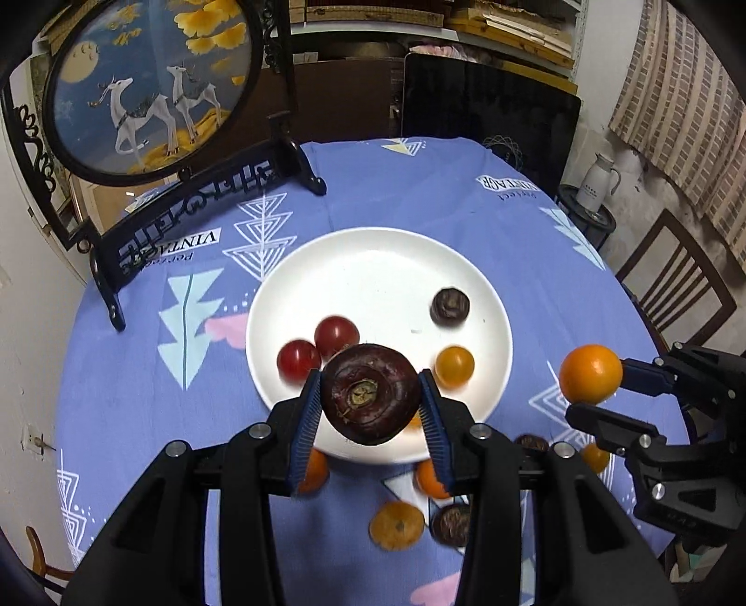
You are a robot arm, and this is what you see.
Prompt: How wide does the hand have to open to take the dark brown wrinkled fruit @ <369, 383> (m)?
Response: 0.040m

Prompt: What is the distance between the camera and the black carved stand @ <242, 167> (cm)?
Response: 37.3cm

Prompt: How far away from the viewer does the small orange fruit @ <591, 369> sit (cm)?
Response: 10.5cm

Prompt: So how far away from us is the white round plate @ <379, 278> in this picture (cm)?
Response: 32.4cm

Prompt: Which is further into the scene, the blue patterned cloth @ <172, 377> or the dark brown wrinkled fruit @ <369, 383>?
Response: the blue patterned cloth

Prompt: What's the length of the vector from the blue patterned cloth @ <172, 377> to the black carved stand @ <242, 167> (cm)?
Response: 31.7cm

